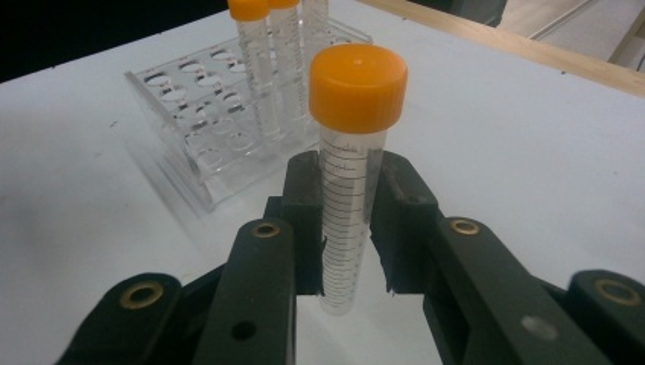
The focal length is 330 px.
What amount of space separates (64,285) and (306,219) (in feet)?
0.649

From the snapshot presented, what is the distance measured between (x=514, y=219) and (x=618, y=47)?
1.456 meters

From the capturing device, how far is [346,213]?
8.4 cm

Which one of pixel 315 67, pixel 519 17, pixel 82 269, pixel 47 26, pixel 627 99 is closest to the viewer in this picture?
pixel 315 67

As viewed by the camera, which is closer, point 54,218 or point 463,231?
point 463,231

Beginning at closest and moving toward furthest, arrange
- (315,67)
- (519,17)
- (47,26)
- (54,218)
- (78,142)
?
1. (315,67)
2. (54,218)
3. (78,142)
4. (47,26)
5. (519,17)

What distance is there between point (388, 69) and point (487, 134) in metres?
0.249

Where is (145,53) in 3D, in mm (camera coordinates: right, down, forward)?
(-206, -149, 383)

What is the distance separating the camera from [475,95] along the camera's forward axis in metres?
0.314

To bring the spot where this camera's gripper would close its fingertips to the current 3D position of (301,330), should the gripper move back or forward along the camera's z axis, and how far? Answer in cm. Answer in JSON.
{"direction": "forward", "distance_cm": 6.1}

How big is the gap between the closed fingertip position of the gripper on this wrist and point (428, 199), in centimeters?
4.0

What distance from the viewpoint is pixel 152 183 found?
247 mm

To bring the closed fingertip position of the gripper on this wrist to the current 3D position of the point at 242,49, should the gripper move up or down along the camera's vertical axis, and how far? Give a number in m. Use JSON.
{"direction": "up", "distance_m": 0.083}

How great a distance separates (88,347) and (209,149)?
0.171 metres

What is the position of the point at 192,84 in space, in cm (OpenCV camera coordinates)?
(-8.3, -6.3, 21.1)

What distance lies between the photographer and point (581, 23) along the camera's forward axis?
1986 mm

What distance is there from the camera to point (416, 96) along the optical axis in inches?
12.39

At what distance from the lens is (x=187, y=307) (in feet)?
0.203

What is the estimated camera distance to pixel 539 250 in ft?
0.662

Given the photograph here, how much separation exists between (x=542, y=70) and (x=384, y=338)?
1.066 ft

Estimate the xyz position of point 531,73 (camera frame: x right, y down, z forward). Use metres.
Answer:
(0.214, -0.111, 0.336)

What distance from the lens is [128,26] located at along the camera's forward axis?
0.512m

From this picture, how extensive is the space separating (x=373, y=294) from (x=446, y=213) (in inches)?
3.04

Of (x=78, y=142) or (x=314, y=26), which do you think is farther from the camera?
(x=78, y=142)

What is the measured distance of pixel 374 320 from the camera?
176 mm

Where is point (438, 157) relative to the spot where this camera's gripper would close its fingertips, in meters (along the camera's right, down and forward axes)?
(0.082, -0.026, 0.146)

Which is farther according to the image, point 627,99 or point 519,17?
point 519,17
